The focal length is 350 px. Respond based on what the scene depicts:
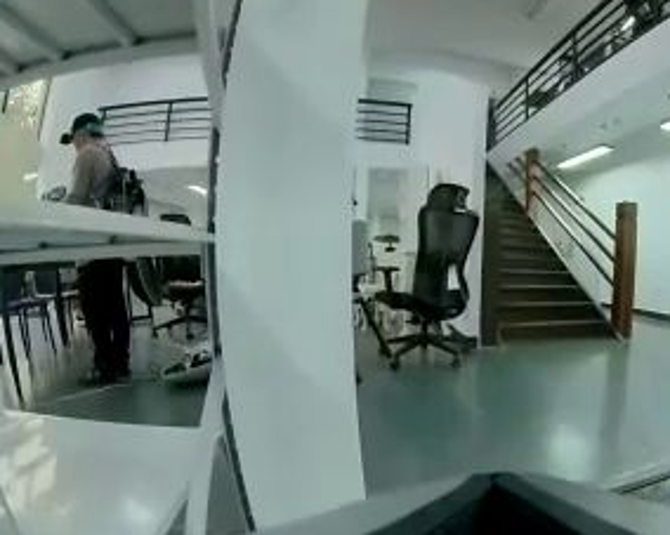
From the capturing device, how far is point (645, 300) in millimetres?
3270

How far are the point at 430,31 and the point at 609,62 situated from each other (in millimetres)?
4240

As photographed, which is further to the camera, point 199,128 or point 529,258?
point 199,128

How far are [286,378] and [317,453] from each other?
0.517 feet

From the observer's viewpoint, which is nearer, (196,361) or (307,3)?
(307,3)

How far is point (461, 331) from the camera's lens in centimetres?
268.3

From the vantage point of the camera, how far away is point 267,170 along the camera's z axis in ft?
1.994

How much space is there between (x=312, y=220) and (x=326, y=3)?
0.396 m

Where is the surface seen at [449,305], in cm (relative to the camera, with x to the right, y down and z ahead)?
(68.6, 23.0, 210.0)

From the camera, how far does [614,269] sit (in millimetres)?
2464

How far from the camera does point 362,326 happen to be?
134.90 inches

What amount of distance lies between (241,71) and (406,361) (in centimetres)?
202.6

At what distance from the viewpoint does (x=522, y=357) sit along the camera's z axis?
214.1 centimetres

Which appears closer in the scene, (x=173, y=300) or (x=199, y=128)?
(x=173, y=300)

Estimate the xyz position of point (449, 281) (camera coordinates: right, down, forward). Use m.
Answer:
(0.690, 0.082, 2.118)

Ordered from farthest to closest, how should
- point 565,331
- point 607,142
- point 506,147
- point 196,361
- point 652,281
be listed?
point 506,147 → point 607,142 → point 652,281 → point 565,331 → point 196,361

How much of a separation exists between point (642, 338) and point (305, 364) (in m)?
3.211

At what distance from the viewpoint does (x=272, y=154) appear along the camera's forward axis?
0.607 m

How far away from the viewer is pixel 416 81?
6482 mm

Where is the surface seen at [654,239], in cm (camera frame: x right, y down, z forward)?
(377.6, -45.2, 312.4)

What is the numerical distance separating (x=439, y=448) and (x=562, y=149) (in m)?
5.036

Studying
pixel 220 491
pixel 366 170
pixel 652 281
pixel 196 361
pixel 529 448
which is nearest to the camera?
pixel 220 491

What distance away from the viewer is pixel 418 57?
249.11 inches
